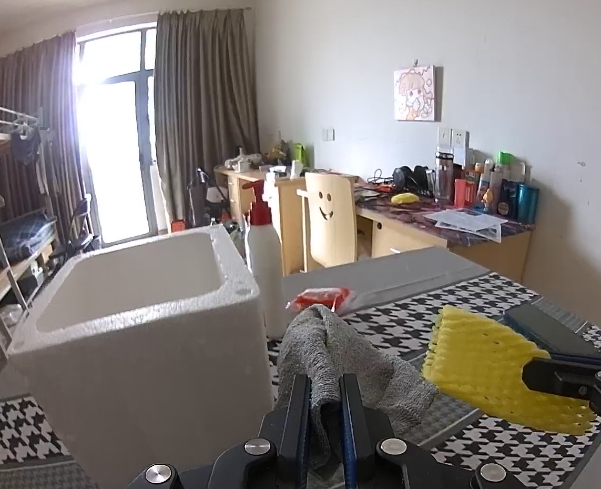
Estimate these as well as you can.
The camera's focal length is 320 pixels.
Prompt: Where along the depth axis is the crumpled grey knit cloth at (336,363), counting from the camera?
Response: About 12.8 centimetres

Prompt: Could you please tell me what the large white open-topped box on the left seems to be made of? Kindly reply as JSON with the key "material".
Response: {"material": "polystyrene foam"}

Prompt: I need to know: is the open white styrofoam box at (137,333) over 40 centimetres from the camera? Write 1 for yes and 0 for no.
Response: 0

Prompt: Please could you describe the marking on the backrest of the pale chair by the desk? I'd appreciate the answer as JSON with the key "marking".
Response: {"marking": "smiley face"}

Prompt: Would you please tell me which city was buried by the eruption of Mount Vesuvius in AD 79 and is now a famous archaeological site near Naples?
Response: The city was Pompeii.

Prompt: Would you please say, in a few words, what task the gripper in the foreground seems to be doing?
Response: Gripping or picking up a grey cloth

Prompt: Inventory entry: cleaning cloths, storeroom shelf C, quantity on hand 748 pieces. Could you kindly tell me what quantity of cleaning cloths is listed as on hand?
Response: 748 pieces

